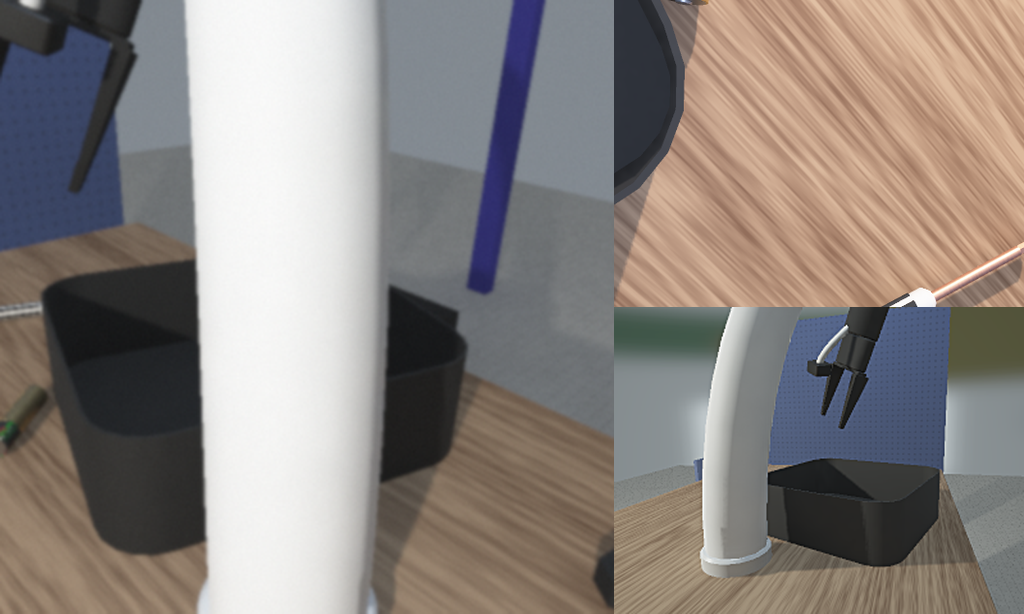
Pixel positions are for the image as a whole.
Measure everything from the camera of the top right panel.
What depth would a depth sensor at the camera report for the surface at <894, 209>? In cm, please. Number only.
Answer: 27.8
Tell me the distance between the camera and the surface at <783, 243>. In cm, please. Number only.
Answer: 26.6
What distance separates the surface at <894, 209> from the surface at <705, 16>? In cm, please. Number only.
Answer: 11.9
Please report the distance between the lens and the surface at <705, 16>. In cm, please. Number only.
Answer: 25.0
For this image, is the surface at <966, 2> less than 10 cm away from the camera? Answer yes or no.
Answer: no
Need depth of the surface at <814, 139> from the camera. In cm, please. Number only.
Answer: 26.6
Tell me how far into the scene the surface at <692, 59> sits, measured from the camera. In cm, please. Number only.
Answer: 25.0
